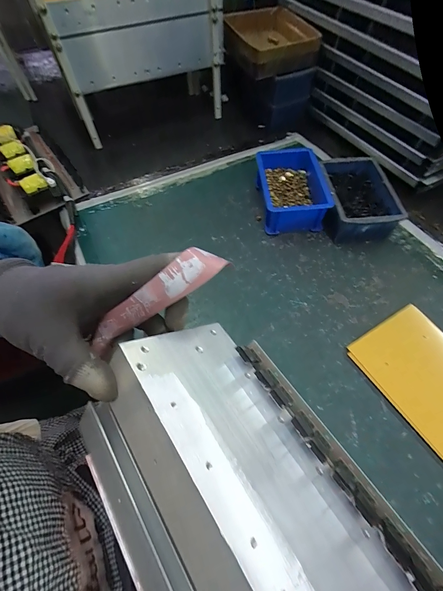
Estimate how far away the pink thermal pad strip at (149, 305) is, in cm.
21.7
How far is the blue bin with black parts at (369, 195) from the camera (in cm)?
45.5
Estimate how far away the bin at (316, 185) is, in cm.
47.5
